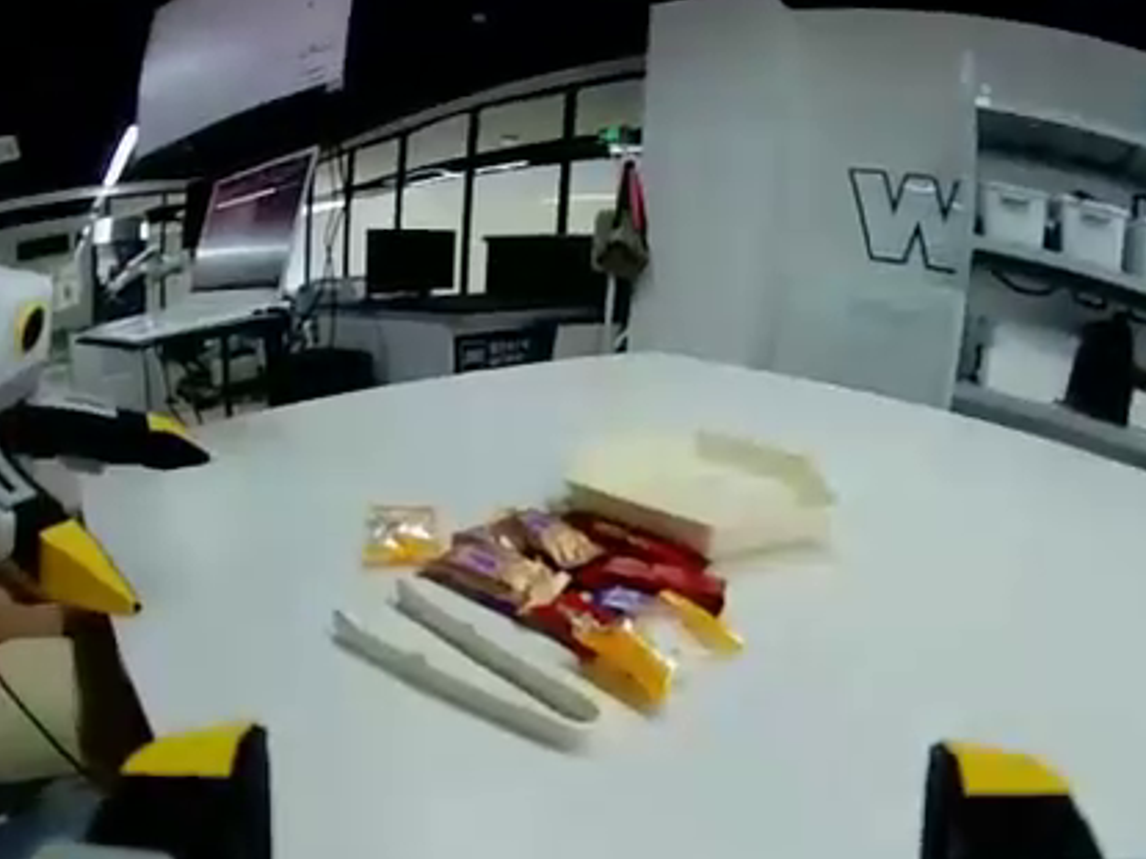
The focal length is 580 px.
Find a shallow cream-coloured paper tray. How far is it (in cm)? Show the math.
Pixel: (716, 493)
Opposite edges: (575, 459), (827, 522)
Size in pixels = sqrt((827 - 575)**2 + (522 - 459)**2) = 260 px
Actual size ~ 19.2 cm
Distance from the camera = focal length * actual size / size in pixels = 580 * 19.2 / 260 = 42.8 cm
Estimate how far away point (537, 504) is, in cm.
44.1
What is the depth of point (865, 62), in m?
2.027
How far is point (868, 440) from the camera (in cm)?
71.1
